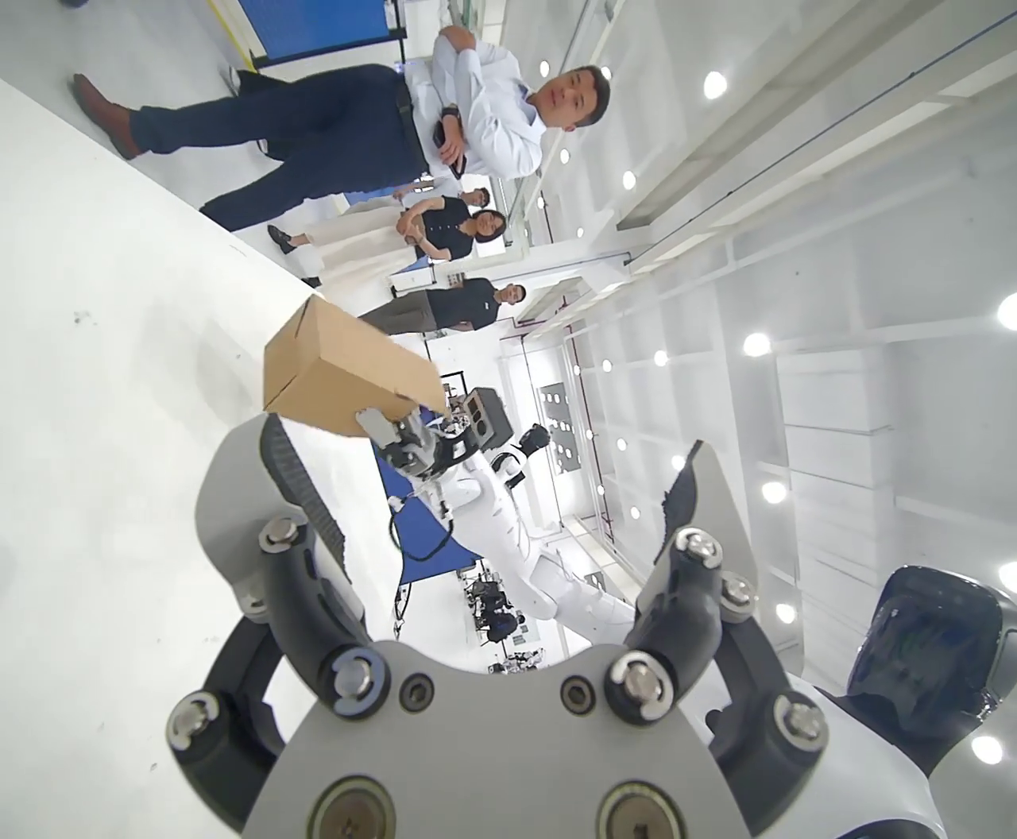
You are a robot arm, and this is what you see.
Determine whether the brown carton is wider than 10 in. (Y/N)
N
distance from camera to the brown carton? Answer in a sentence.
The depth is 12.3 in.
